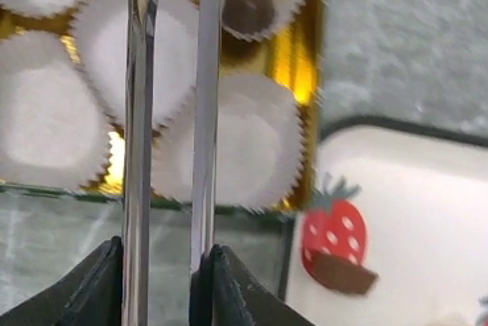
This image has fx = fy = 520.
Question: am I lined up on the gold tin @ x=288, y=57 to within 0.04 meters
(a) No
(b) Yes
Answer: (a) No

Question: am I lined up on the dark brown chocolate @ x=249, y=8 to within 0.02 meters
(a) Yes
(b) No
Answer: (b) No

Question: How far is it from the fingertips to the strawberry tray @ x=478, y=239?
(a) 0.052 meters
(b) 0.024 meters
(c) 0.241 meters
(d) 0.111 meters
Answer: (c) 0.241 meters

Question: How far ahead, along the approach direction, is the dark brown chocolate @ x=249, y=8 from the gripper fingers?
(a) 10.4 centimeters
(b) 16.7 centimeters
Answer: (b) 16.7 centimeters

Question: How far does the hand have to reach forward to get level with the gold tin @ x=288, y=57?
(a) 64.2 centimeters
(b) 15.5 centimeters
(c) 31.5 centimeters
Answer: (b) 15.5 centimeters

